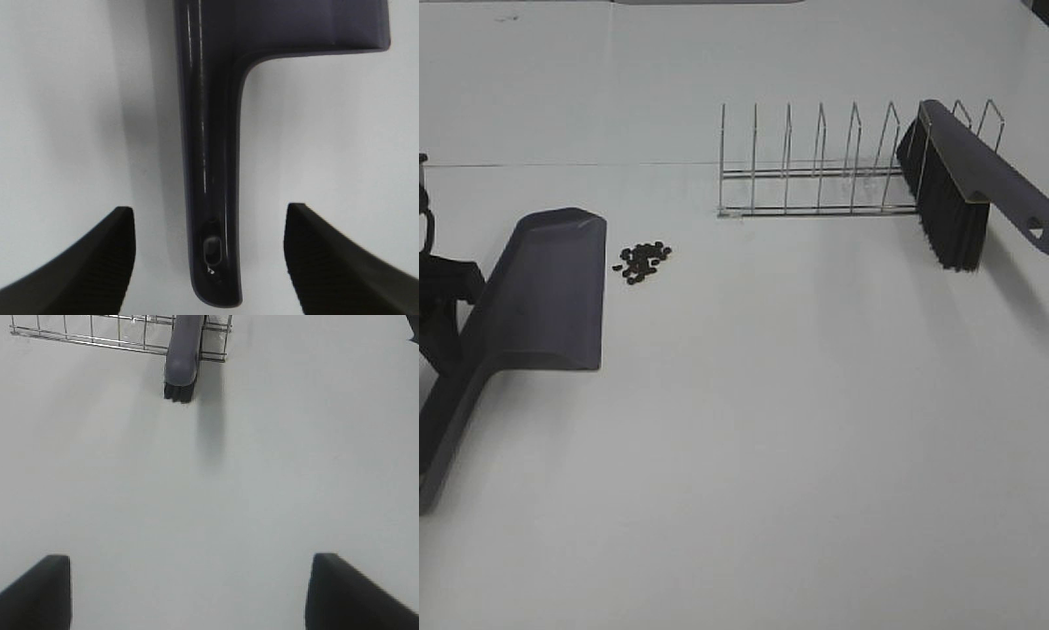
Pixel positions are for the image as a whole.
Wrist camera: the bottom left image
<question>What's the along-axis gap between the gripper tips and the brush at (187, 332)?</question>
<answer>Approximately 38.5 centimeters</answer>
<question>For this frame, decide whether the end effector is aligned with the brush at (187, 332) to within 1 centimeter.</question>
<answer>No</answer>
